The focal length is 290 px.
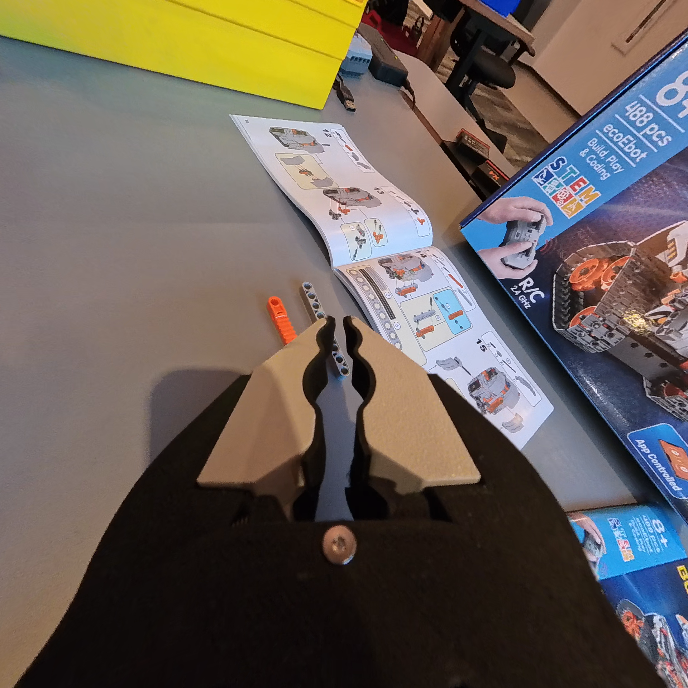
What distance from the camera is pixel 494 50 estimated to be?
236.3 centimetres

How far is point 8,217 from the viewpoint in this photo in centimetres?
15.0

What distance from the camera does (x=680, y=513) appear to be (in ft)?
0.696

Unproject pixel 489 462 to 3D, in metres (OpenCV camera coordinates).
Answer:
(0.034, 0.028, 0.068)

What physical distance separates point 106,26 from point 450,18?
223.3 centimetres

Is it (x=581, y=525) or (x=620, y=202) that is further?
(x=620, y=202)

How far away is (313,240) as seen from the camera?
230 millimetres

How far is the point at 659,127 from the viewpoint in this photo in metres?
0.201

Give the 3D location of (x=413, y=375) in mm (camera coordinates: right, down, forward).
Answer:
(23, 10, 95)

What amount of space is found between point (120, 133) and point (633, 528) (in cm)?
46.7

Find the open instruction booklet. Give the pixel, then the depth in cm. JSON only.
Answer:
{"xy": [372, 208], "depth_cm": 25.6}

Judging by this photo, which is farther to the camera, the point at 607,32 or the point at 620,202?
the point at 607,32

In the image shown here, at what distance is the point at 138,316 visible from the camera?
153mm

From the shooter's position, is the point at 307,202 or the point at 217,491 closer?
the point at 217,491

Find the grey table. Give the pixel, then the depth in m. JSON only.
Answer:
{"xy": [130, 223], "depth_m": 0.176}

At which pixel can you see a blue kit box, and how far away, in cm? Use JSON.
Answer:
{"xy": [595, 260], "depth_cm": 22.7}

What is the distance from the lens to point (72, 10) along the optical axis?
0.199 m

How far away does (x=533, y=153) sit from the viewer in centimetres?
324.6

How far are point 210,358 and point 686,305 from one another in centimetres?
31.5

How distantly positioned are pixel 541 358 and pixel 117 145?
1.257 ft
